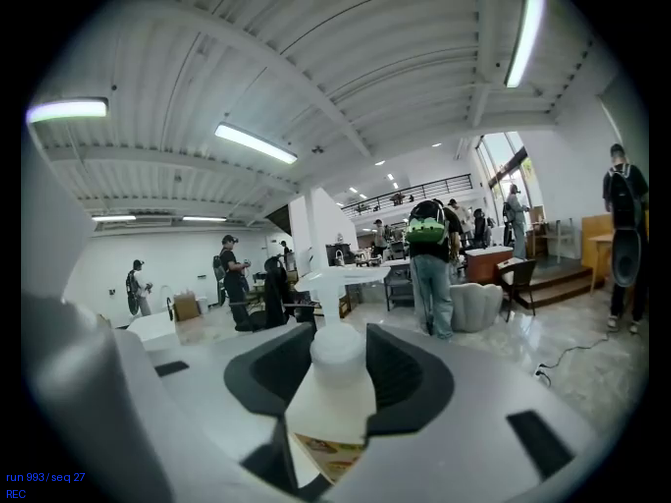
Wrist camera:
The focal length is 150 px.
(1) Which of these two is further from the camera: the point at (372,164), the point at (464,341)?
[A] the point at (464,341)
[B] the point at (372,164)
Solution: B
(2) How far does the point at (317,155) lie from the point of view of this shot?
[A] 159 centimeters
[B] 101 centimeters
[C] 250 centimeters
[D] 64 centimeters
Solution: C
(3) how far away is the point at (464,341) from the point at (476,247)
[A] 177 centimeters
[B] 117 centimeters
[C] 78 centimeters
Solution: A
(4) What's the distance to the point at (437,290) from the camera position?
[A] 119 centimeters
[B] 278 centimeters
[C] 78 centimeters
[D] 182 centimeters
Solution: A
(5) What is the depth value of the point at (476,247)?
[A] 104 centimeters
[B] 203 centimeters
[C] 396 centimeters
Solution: B
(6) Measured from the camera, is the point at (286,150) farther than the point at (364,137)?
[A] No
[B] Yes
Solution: A
